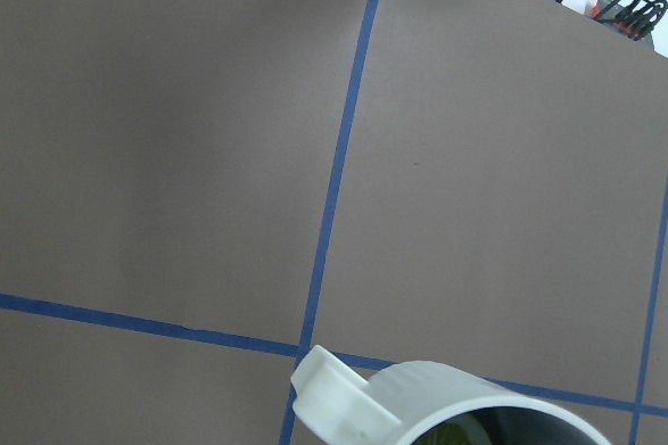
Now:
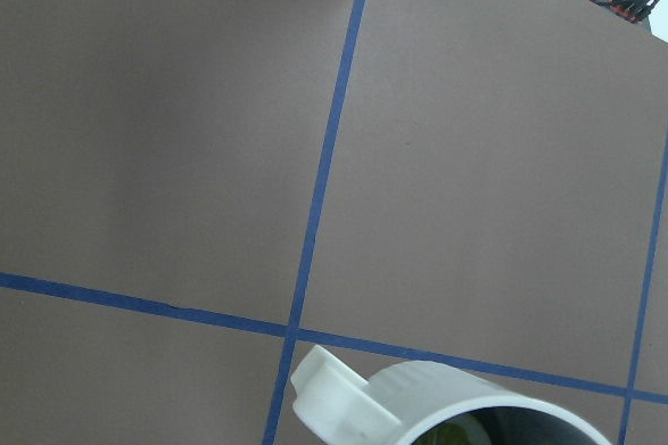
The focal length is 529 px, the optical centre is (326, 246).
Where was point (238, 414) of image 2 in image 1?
[250, 434]
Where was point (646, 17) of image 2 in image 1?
[649, 33]
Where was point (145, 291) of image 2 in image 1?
[158, 314]
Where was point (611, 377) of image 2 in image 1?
[619, 392]
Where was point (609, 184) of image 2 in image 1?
[615, 201]
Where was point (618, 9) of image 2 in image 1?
[621, 26]
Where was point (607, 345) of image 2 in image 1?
[614, 360]
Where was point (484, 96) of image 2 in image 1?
[490, 115]
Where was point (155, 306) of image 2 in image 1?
[169, 328]
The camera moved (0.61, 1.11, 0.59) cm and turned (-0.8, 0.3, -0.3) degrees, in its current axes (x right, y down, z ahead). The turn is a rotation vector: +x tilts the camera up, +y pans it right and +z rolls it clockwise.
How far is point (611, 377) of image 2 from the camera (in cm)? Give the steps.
Same point in image 1: (619, 392)
Lens distortion: small
Without the rotation = (619, 392) rotated by (0.8, -0.3, 0.3) degrees = (614, 385)
Parallax in y = 385 - 377 = 8 px, too small to triangulate
Depth ≈ 56.5 cm
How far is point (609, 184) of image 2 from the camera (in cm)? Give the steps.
Same point in image 1: (615, 201)
Lens distortion: small
Without the rotation = (615, 201) rotated by (0.8, -0.3, 0.3) degrees = (612, 195)
Parallax in y = 195 - 184 = 11 px
Pixels from centre = 195 - 246 = -51 px
Depth = (focal length * move down - pixels from centre * move ahead) / parallax = (529 * 1.11 - (-51) * 0.59) / 11 = (587.19 - (-30.09)) / 11 = 617.28 / 11 = 56.1 cm
